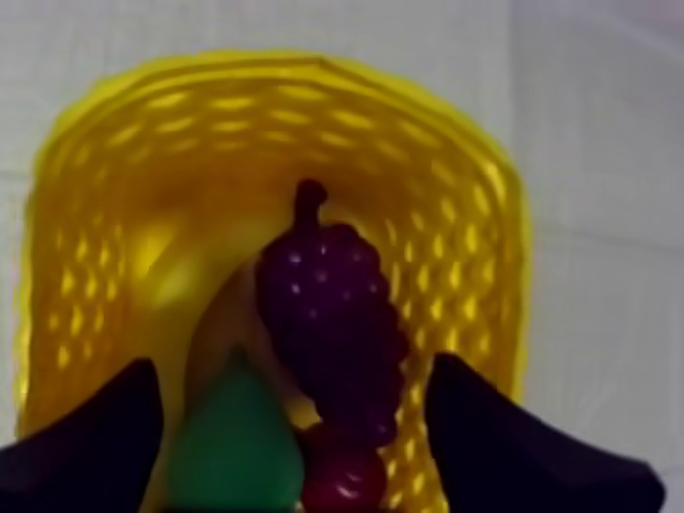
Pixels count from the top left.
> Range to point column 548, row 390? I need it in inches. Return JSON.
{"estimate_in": 12.1}
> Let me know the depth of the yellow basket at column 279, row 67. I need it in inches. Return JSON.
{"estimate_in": 6.9}
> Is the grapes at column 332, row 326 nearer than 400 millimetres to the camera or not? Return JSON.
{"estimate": true}
